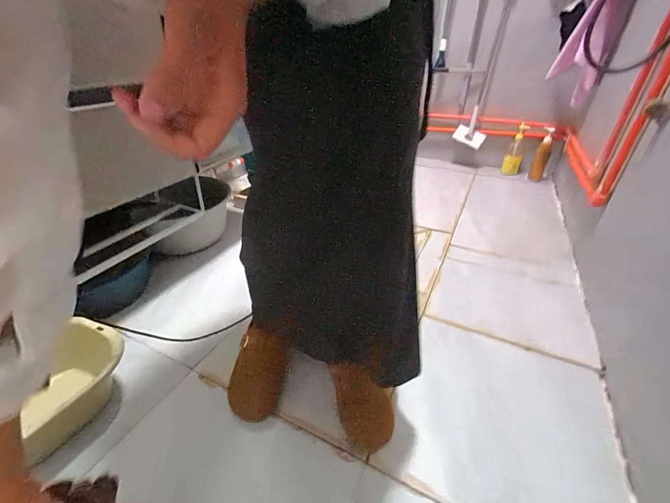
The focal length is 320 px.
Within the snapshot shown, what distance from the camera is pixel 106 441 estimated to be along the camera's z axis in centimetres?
55.3

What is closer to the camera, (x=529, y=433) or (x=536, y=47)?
(x=529, y=433)

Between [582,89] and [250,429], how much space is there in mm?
1578

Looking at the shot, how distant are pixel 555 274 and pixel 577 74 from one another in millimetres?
754

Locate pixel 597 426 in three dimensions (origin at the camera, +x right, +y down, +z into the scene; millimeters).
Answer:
(515, 342, 624)

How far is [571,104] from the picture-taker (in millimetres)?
1283

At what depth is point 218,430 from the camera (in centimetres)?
59.1

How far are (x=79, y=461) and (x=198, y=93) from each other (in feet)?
2.085

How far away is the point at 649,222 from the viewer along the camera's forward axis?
654 mm

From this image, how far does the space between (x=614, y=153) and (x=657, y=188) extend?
0.252 m

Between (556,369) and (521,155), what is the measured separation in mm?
1077

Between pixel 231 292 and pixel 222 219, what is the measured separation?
0.289 m

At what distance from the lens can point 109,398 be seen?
0.610 metres

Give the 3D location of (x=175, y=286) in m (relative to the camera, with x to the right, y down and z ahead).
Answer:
(-0.457, 0.100, 0.913)

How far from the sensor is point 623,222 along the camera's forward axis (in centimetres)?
75.2

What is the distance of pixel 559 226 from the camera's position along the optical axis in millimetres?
1274

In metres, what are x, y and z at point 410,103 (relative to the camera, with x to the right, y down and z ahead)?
(0.091, -0.179, 0.385)

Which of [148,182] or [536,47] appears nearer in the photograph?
[148,182]

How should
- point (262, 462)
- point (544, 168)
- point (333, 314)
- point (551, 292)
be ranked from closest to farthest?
point (333, 314)
point (262, 462)
point (551, 292)
point (544, 168)

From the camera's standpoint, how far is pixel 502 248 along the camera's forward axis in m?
1.444

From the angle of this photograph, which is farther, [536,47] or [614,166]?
[536,47]

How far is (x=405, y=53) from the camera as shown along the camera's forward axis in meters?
0.376

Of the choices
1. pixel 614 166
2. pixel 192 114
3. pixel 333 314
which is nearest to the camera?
pixel 192 114
